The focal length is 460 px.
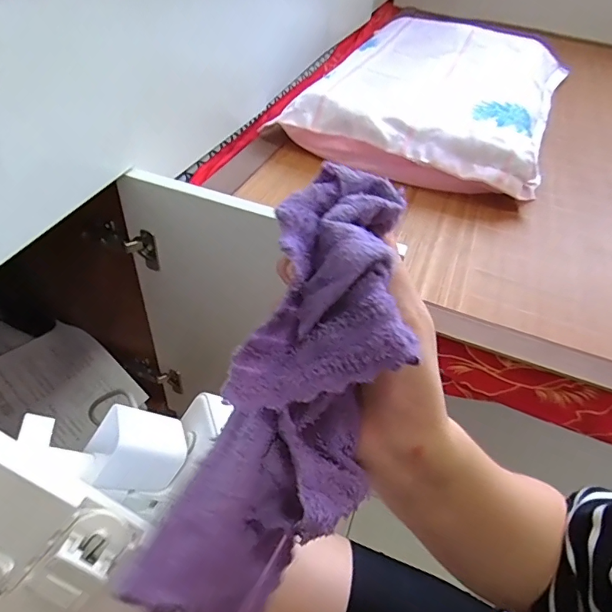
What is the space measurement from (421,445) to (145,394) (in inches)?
25.08

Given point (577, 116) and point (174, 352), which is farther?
point (577, 116)

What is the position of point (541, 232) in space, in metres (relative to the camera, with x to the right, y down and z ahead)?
(0.347, -0.108, 0.671)

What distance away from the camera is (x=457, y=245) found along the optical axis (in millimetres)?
631

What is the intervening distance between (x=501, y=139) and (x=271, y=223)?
42.2 centimetres

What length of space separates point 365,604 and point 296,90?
0.883 metres

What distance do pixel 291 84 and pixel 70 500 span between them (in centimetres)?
89.0

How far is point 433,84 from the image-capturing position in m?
0.936

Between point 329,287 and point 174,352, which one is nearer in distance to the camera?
point 329,287

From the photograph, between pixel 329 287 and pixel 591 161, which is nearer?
pixel 329 287

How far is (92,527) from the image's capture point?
19.5 cm

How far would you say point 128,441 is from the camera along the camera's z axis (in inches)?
11.46

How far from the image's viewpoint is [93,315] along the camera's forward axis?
73.1 centimetres

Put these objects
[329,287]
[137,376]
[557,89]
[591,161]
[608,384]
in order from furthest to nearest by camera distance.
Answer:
[557,89]
[591,161]
[137,376]
[608,384]
[329,287]

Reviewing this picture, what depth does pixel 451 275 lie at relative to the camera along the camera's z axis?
1.908 feet

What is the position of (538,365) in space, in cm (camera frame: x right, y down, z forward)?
(25.2, 6.5, 49.2)

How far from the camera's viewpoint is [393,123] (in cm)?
69.4

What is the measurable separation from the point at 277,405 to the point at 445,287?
421mm

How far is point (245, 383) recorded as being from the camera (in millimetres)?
194

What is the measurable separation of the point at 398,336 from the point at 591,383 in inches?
16.06

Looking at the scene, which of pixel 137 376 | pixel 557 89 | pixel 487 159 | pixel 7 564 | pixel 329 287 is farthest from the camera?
pixel 557 89

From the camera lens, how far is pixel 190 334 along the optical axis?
2.146 feet

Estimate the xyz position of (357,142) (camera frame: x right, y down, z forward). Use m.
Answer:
(0.079, -0.252, 0.708)
